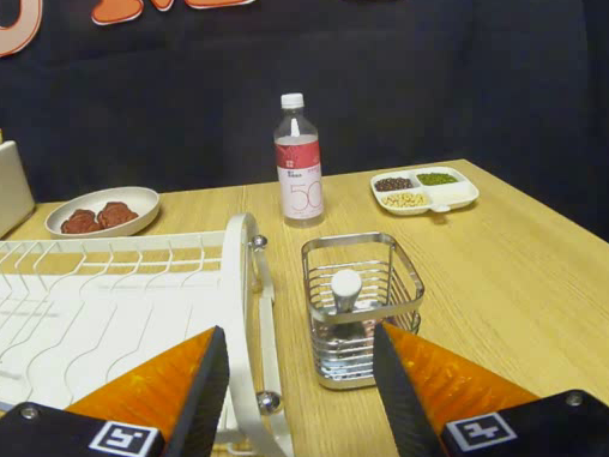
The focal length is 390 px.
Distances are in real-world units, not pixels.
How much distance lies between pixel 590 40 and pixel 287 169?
80.0cm

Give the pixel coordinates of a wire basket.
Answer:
(360, 314)

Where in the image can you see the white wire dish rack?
[41,312]

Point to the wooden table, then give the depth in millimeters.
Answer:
(568,300), 303 millimeters

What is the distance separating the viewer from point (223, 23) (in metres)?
0.622

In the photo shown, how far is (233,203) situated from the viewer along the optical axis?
61.0 cm

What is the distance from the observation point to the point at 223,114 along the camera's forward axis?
2.334 feet

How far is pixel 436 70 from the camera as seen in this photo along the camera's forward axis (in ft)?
2.259

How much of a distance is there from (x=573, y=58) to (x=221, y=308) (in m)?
0.946

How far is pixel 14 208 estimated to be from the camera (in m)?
0.554

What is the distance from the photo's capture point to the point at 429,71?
2.261ft

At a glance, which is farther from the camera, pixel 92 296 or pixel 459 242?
pixel 459 242

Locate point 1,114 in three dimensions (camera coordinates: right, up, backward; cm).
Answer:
(-70.7, 27.1, -67.6)

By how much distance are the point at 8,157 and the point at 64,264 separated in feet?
0.981

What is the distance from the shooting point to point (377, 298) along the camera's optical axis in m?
0.313

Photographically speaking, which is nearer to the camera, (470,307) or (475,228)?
(470,307)

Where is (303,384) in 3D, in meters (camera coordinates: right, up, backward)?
(0.000, -0.130, -0.265)

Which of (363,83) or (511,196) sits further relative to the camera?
(363,83)

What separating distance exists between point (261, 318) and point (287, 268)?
4.50 inches

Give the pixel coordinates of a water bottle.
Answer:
(299,162)

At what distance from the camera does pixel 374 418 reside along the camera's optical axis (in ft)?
0.752

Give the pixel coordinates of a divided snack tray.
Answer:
(423, 190)
